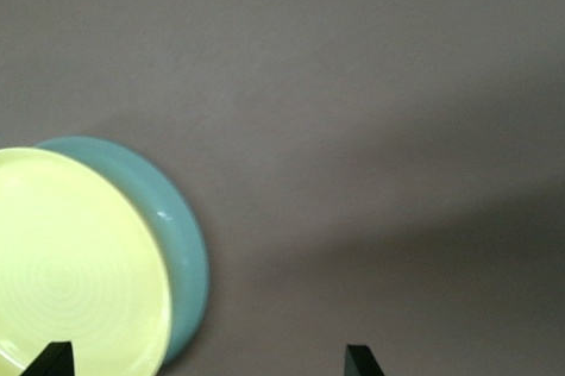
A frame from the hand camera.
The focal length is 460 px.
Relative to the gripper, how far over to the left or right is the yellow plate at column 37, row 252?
4.9 inches left
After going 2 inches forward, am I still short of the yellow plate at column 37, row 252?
Yes
